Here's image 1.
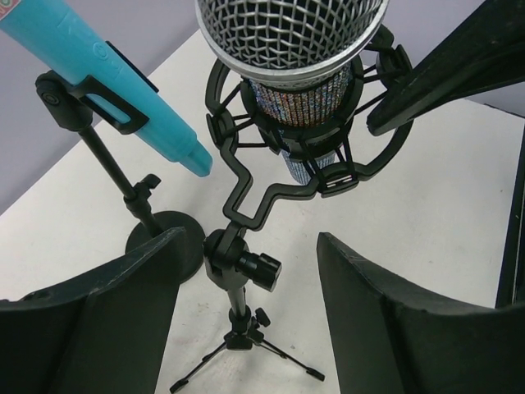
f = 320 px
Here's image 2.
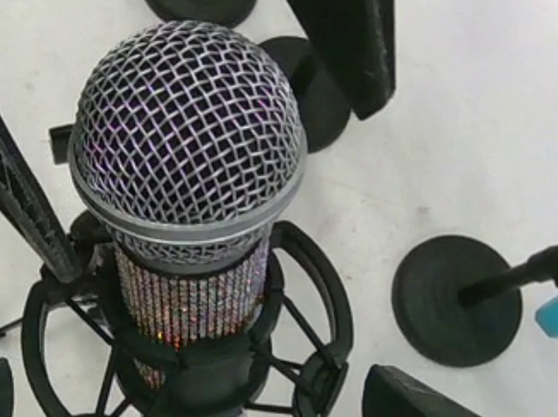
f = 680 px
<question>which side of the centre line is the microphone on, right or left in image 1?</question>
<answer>Left</answer>
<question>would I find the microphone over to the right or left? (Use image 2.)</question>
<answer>Left</answer>
